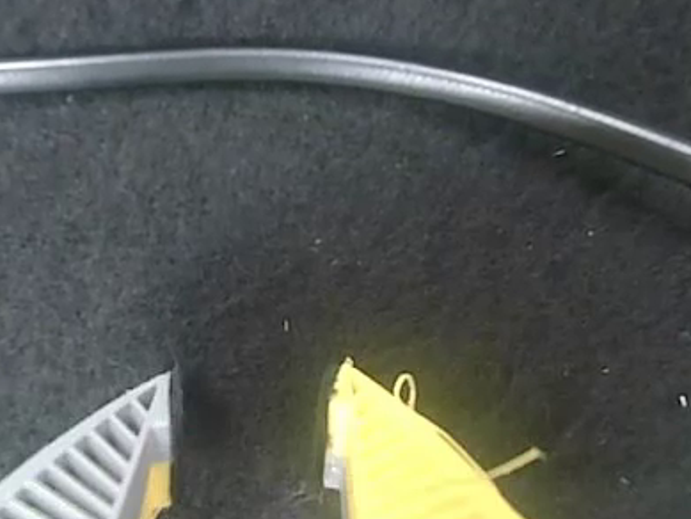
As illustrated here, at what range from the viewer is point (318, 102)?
11.6 centimetres

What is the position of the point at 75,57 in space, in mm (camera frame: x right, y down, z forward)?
(-37, -28, 108)

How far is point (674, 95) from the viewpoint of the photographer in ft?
0.405

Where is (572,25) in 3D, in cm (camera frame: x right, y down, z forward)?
(3.2, -3.3, 11.9)

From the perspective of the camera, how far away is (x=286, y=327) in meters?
0.123

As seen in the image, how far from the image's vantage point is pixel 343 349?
4.91 inches

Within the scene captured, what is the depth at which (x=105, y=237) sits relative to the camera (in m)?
0.116

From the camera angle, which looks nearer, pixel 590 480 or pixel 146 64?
pixel 146 64

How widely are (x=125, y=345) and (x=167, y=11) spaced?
49mm

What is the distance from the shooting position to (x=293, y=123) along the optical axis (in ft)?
0.380

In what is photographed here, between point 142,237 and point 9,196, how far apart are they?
0.020 meters

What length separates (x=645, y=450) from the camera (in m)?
0.137

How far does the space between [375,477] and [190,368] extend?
0.037 metres

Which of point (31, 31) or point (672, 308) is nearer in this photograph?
point (31, 31)

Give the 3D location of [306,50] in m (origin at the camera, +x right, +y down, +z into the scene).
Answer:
(-0.005, -0.029, 0.112)

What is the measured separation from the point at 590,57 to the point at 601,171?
16 mm

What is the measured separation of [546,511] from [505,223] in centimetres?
4.9

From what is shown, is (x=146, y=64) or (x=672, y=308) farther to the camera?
(x=672, y=308)

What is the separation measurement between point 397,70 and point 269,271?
0.034 metres

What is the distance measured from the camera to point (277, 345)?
0.123 metres

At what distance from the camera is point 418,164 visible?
12.0cm
